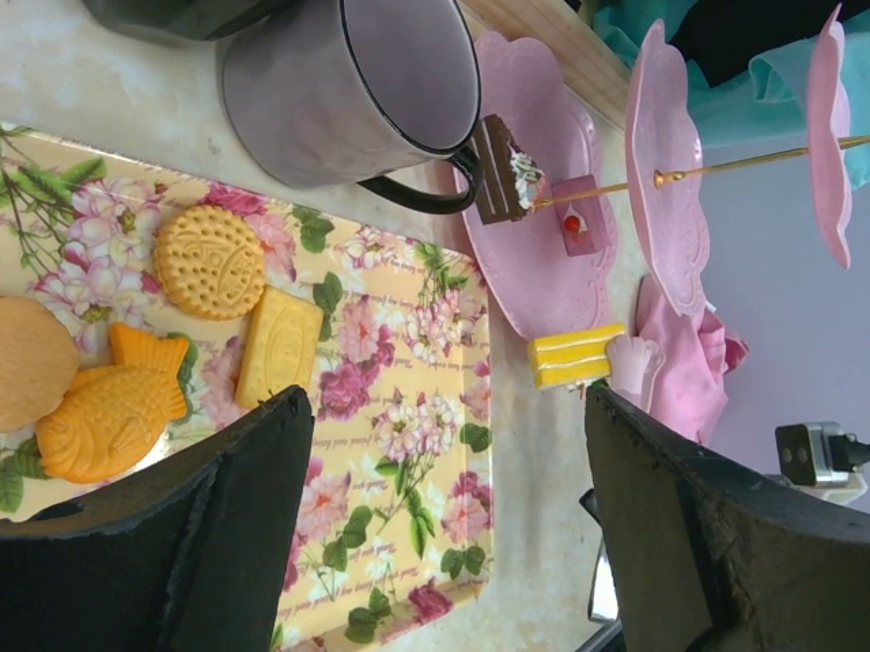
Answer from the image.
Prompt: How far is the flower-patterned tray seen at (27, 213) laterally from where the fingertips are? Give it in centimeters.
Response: Approximately 14.5 centimeters to the left.

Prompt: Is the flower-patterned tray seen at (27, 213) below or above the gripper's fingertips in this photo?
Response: In the photo, the flower-patterned tray seen at (27, 213) is above the gripper's fingertips.

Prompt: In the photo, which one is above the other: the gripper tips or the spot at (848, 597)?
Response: In the photo, the gripper tips are above the spot at (848, 597).

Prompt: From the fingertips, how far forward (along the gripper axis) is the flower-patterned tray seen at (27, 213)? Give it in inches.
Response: I'd say 3.0 inches.

